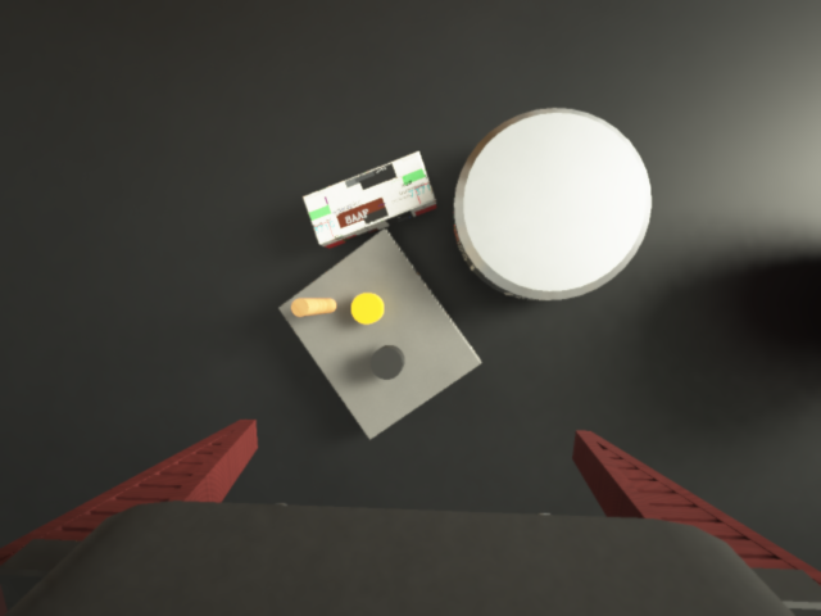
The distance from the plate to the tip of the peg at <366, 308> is 0.6 cm.
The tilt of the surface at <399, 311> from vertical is 90°.
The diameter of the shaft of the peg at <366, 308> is 1.5 cm.
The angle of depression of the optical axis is 84°.
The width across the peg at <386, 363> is 1.6 cm.
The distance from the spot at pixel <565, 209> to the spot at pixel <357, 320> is 10.8 cm.
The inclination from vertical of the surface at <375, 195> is 90°.
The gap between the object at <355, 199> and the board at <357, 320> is 0.3 cm.
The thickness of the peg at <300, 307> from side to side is 0.8 cm.
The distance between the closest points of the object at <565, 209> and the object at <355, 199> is 1.0 cm.
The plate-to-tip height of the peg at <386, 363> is 1.0 cm.
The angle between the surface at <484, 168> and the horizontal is 0°.
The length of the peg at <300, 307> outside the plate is 3.9 cm.
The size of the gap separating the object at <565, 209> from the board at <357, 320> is 2.4 cm.
